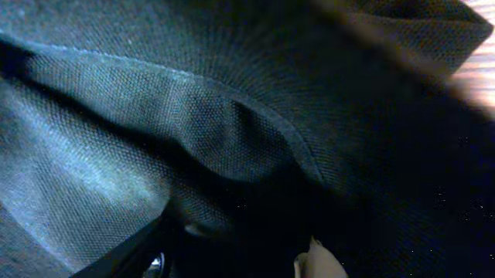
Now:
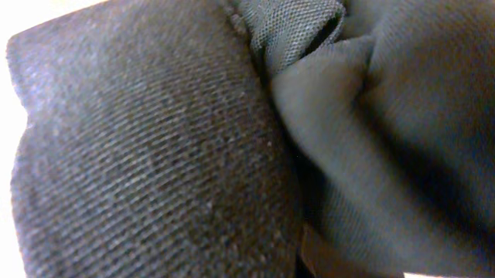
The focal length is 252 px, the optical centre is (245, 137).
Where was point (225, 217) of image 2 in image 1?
moved
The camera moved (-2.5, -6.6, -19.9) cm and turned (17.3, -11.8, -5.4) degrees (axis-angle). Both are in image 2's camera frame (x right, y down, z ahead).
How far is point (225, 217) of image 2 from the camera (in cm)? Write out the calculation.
In image 1: it moved, so can't triangulate
Depth ~ 5.8 cm
